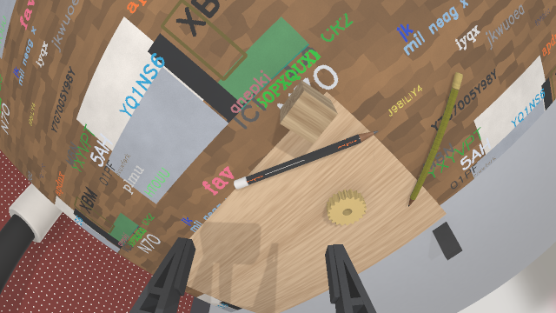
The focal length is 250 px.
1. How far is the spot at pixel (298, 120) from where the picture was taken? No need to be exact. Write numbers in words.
One hundred sixty-two millimetres.
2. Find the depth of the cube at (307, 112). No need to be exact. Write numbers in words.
One hundred fifty-nine millimetres.
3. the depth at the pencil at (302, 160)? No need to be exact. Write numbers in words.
Two hundred two millimetres.
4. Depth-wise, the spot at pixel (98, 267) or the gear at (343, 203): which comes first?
The gear at (343, 203).
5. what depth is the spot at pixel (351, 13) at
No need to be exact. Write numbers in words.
One hundred forty-eight millimetres.
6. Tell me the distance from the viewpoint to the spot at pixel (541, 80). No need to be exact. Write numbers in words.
One hundred fifty-two millimetres.
